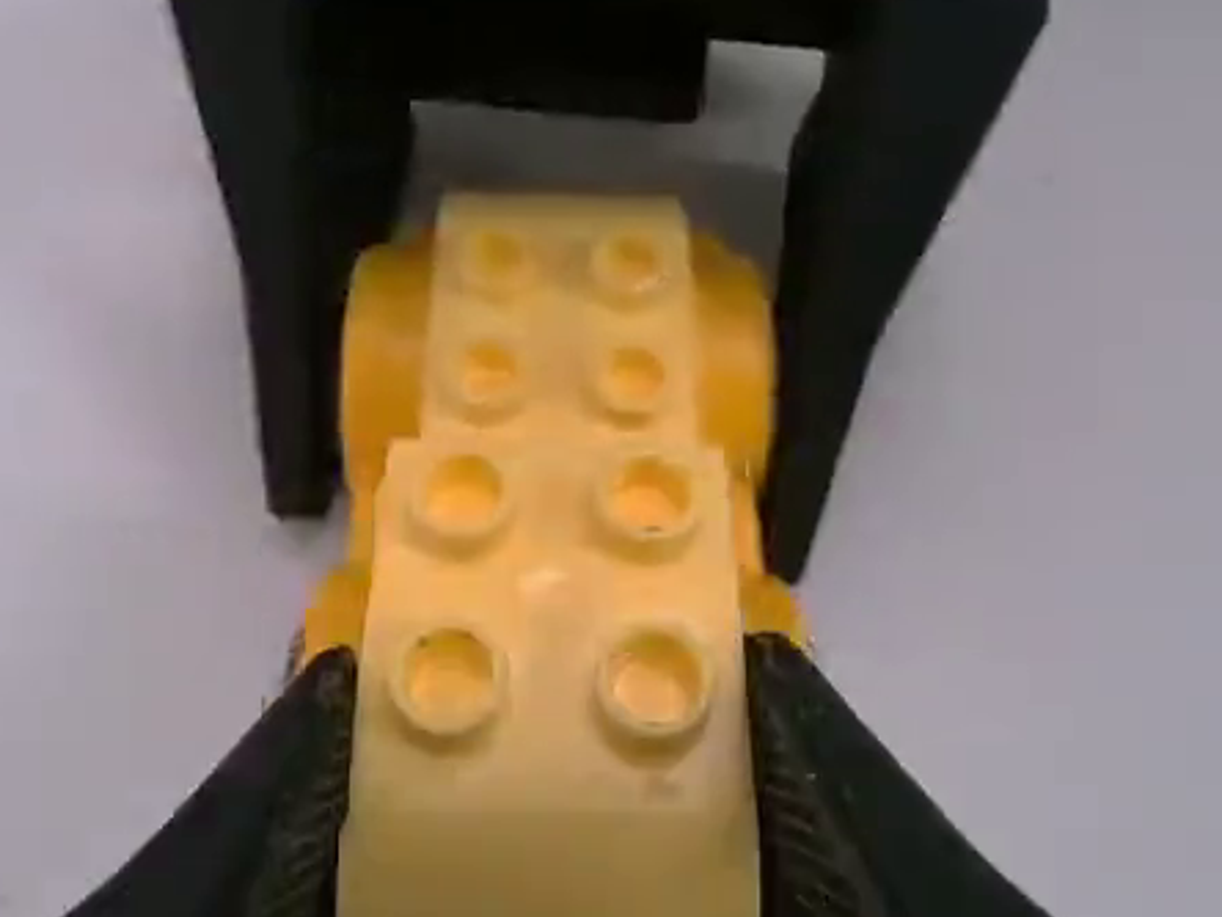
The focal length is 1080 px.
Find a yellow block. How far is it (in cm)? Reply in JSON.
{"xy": [554, 761], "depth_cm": 8.3}
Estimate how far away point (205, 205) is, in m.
0.191
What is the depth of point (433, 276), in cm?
13.1
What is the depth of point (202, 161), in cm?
19.7
